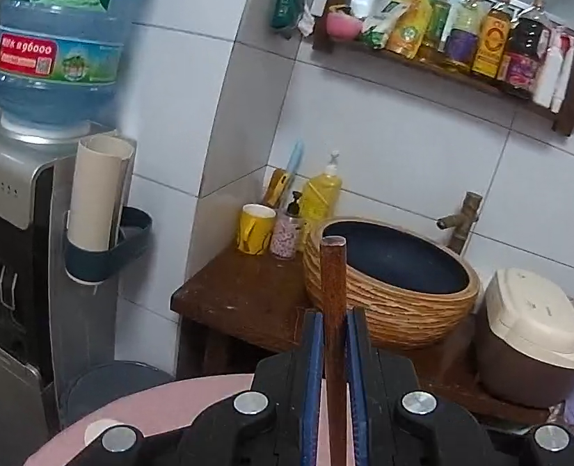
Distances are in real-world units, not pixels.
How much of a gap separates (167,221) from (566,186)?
995 mm

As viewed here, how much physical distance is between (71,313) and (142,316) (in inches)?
8.04

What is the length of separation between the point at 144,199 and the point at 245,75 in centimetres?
32.1

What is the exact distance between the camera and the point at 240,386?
0.616 metres

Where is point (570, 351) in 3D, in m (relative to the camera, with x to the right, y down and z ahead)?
(0.492, 0.219, 0.613)

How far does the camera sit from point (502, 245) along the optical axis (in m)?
1.055

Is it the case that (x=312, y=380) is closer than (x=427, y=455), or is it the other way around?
(x=427, y=455)

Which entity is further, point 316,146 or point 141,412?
point 316,146

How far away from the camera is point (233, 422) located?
73 mm

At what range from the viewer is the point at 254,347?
0.840m

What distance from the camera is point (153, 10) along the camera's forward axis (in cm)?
71.4

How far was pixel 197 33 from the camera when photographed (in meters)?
0.707

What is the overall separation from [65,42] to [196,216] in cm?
41.4

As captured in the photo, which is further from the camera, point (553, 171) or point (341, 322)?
point (553, 171)

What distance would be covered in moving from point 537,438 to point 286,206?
1091 millimetres

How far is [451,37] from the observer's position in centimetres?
86.4

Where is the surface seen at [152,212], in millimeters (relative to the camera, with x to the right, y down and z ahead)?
(-276, -39, 842)

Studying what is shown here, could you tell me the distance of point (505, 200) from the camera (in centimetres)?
101.8

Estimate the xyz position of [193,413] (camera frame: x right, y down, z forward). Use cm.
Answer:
(-13.3, 24.7, 54.0)

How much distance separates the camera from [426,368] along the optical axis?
2.476 feet

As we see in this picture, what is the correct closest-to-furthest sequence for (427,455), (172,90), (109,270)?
(427,455), (109,270), (172,90)

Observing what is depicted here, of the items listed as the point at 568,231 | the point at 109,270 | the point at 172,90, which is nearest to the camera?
the point at 109,270

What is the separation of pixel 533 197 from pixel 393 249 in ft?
1.352
